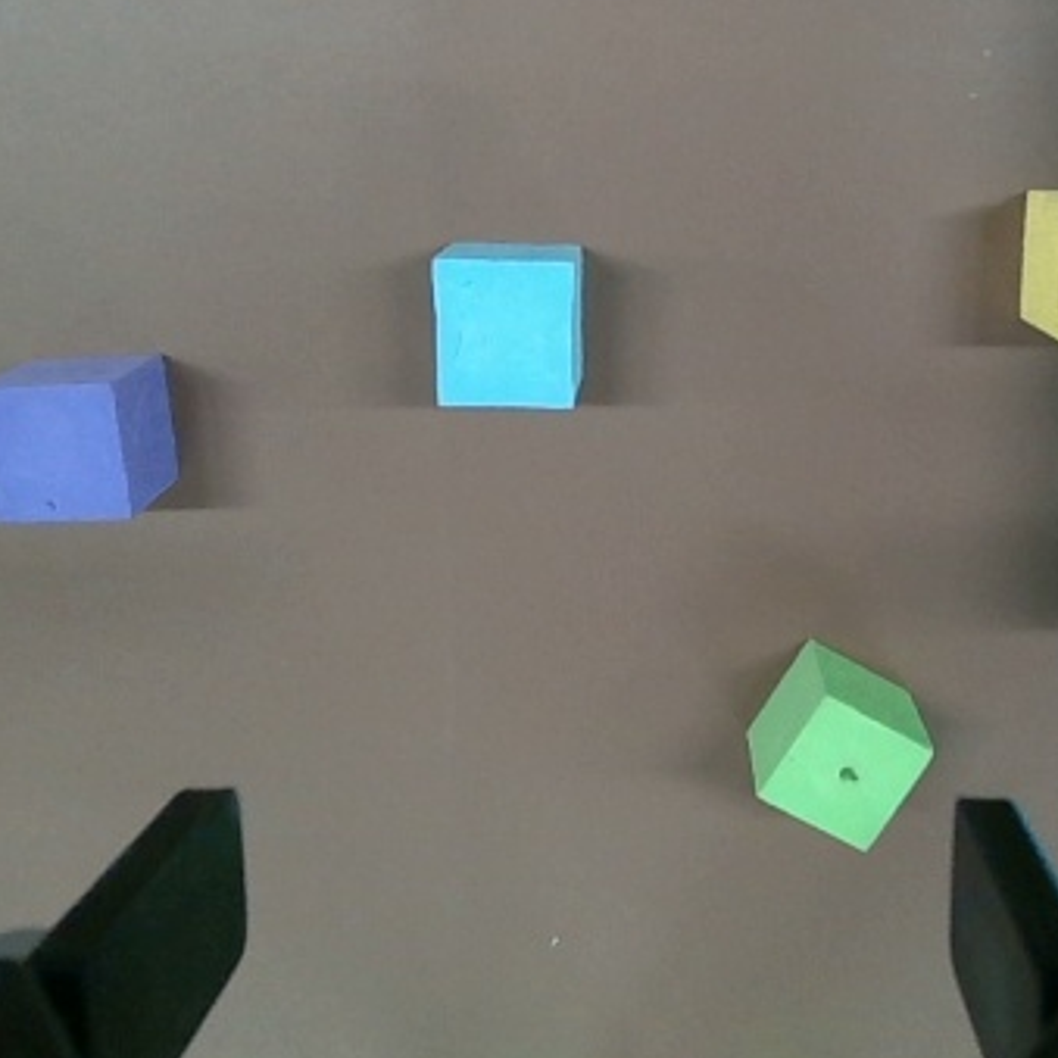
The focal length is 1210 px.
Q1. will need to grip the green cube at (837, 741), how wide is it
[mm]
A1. 79 millimetres.

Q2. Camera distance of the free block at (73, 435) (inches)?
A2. 20.0 inches.

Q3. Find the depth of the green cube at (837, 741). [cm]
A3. 54.9 centimetres.

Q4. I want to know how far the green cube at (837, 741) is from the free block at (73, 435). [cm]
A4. 35.9 centimetres.

